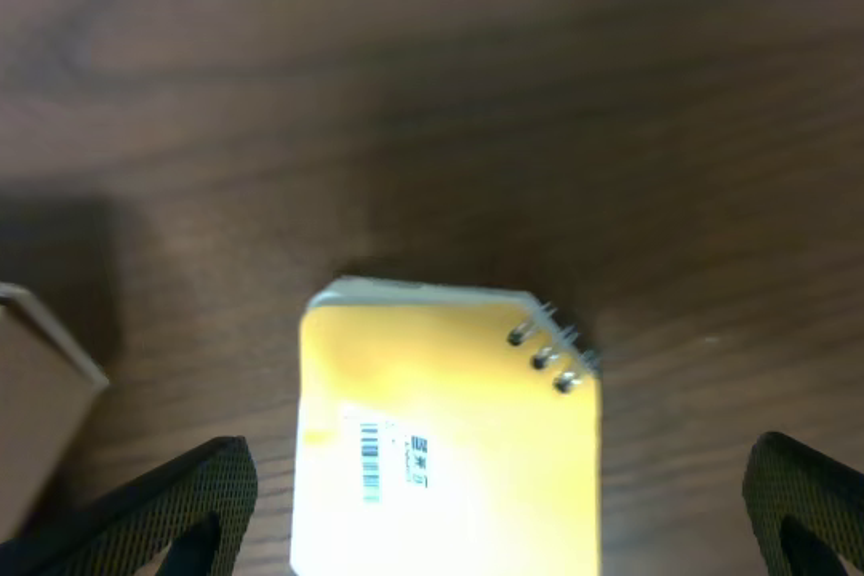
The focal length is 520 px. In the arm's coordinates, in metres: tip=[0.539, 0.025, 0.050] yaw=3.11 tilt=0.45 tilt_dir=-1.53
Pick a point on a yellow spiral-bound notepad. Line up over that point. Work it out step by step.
Yellow spiral-bound notepad: pixel (448, 450)
Where the gripper would land: (501, 426)
Offset right in the picture ≈ -0.013 m
Offset up in the picture ≈ -0.006 m
Picture right, in the arm's axes = (cos(yaw), sin(yaw)) = (cos(3.11), sin(3.11)) = (-1.000, 0.032)
Picture up, in the arm's axes = (-sin(yaw), cos(yaw)) = (-0.032, -1.000)
Move = offset right × picture right + offset up × picture up = -0.013 × (-1.000, 0.032) + (-0.006) × (-0.032, -1.000) = (0.013, 0.006) m
Target = tip + move = (0.539, 0.025) + (0.013, 0.006) = (0.552, 0.031) m
Length of the move = √(0.013² + 0.006²) = 0.014 m
Lined up already (within 0.02 m)? 0.014 < 0.02, so yes
